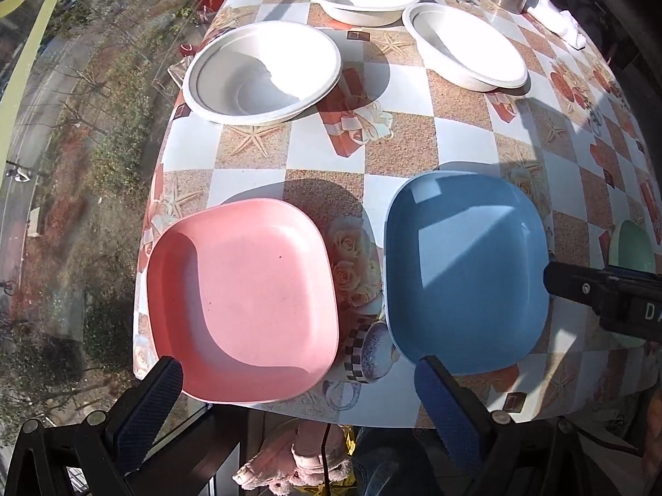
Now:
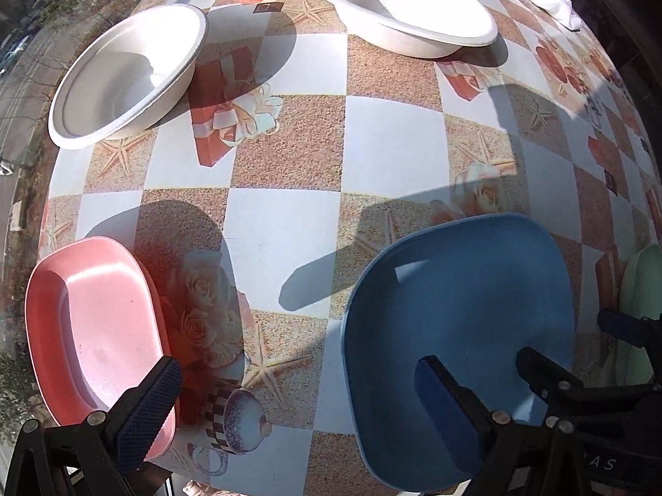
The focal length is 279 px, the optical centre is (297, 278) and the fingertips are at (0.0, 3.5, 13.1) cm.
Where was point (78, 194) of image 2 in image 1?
[208, 169]
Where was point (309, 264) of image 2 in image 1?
[427, 228]
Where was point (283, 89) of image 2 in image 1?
[390, 107]
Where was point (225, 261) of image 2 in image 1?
[366, 225]
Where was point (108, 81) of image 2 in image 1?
[230, 75]
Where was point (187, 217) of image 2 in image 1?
[332, 192]
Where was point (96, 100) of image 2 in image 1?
[226, 89]
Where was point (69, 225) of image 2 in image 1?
[198, 195]
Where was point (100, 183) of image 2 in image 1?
[235, 161]
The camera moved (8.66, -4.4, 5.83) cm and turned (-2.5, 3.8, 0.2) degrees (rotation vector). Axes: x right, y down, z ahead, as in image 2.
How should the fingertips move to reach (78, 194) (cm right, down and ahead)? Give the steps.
Match in image 1: (208, 169)
Lens distortion: too large to triangulate
Estimated depth: about 18.0 cm
Right of the camera: about -19.3 cm
Down from the camera: about -7.4 cm
Offset = (right, down, depth) - fingertips = (-19.3, -7.4, 18.0) - (0.0, 3.5, 13.1) = (-19.3, -10.9, 4.9) cm
Would the fingertips close on that exact spot? no
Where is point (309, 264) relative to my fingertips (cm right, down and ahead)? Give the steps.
Match in image 1: (427, 228)
Lens distortion: too large to triangulate
Estimated depth: about 16.2 cm
Right of the camera = (x - centre x) * depth / focal length = (309 - 297) * 16.2 / 279 = 0.7 cm
Down from the camera = (y - centre y) * depth / focal length = (264 - 278) * 16.2 / 279 = -0.8 cm
Offset = (right, down, depth) - fingertips = (0.7, -0.8, 16.2) - (0.0, 3.5, 13.1) = (0.7, -4.3, 3.1) cm
Would the fingertips close on that exact spot? no
